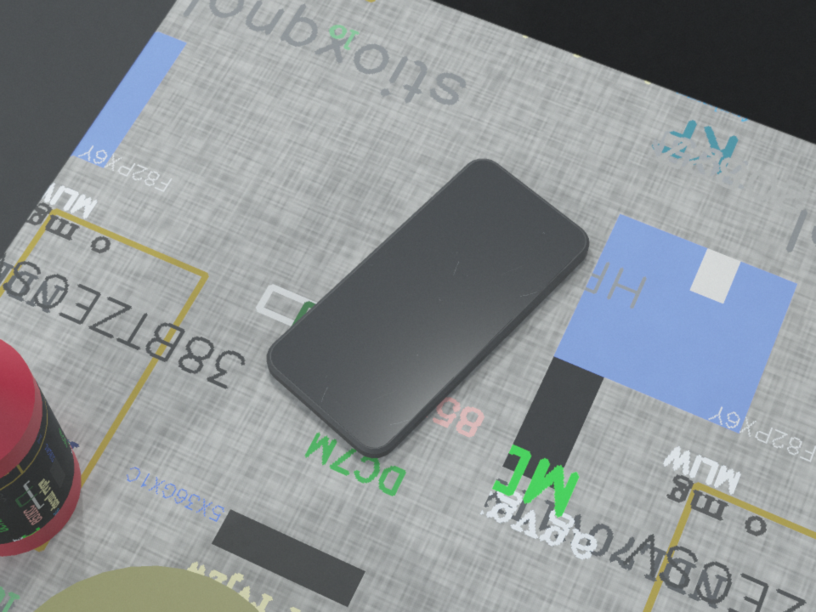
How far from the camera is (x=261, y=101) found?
0.673 meters

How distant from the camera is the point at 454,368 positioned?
1.977 ft

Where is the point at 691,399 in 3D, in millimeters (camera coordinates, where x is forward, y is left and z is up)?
(606, -118, -39)

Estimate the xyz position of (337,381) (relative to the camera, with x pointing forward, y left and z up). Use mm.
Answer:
(599, 29, -31)

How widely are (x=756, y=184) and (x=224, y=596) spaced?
0.999 feet

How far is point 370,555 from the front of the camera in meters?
0.574

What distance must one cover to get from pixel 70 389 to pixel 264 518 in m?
0.100

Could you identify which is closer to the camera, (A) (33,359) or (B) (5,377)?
(B) (5,377)

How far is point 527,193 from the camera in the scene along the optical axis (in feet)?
2.105

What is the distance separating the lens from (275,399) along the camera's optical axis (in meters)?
0.604

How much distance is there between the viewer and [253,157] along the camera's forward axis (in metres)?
0.659

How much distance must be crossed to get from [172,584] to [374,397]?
0.398 ft

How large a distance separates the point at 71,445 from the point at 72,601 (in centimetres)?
9.3

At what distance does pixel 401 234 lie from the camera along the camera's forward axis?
24.86 inches

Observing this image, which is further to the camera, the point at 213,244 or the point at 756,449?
the point at 213,244

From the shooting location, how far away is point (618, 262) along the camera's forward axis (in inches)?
25.02

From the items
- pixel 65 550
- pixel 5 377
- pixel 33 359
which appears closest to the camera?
pixel 5 377

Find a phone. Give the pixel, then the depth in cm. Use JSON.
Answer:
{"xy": [427, 307], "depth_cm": 61.5}
